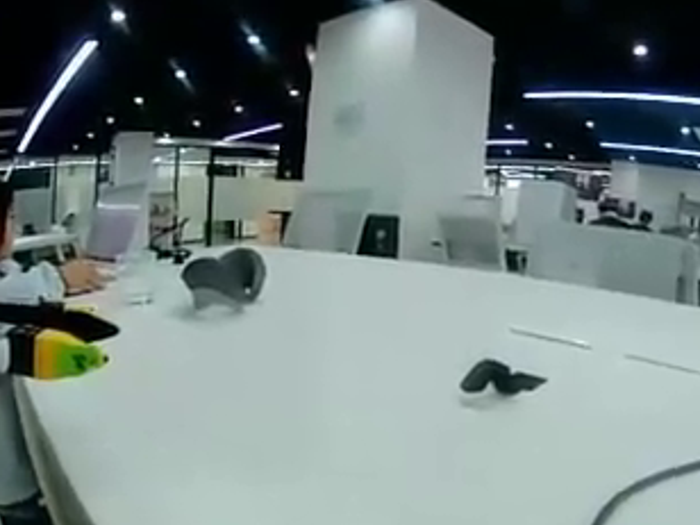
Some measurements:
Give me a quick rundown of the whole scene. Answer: A big white tabletop fills the foreground, with a grey curved piece and a smaller dark bent piece lying on it, plus a cable at the lower right. A yellow-green and black gripper tip pokes in from the left, near a person's hand. Behind is an open office-like space with a white pillar, chairs and a dark ceiling with lights.
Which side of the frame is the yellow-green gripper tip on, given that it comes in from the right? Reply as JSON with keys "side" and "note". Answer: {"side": "left", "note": "The yellow-green tip comes in from the left edge, not the right."}
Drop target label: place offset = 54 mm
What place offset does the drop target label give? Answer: 54 mm
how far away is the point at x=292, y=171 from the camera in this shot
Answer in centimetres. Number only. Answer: 409
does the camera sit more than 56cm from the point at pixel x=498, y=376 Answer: Nope
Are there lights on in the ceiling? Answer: Yes, several are lit.
